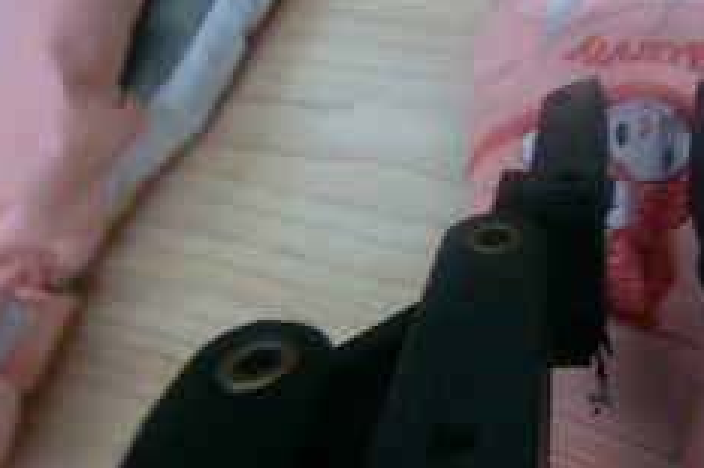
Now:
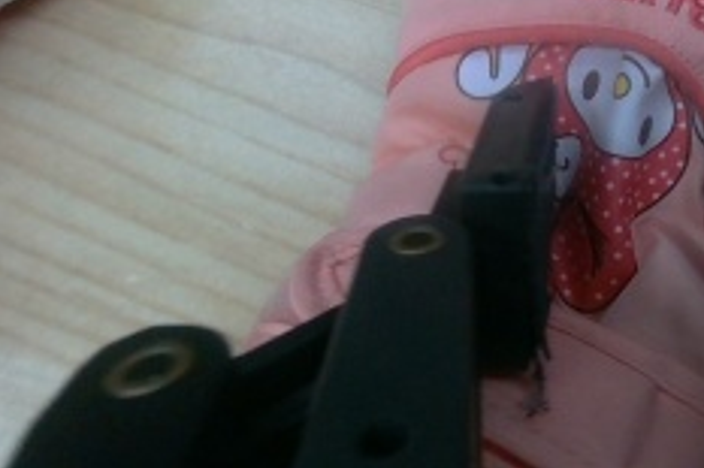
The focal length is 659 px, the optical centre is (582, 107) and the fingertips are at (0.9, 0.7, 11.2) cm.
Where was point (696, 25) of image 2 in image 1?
[694, 70]
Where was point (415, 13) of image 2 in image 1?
[476, 110]
